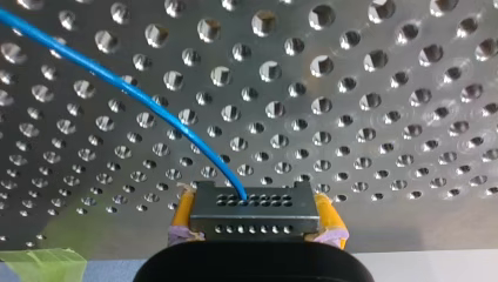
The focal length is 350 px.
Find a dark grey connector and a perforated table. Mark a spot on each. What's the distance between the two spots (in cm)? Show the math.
Dark grey connector: at (253, 217), depth ≈ 11.0 cm
Perforated table: at (363, 88), depth ≈ 14.5 cm
Offset in the image plane ≈ 6.5 cm
Depth offset = 14.5 − 11.0 = 3.5 cm
Distance = √(offset in the image plane² + depth offset²) = √(6.5² + 3.5²) = 7.4 cm
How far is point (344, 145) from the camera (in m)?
0.17
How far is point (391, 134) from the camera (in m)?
0.16
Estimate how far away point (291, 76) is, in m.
0.14
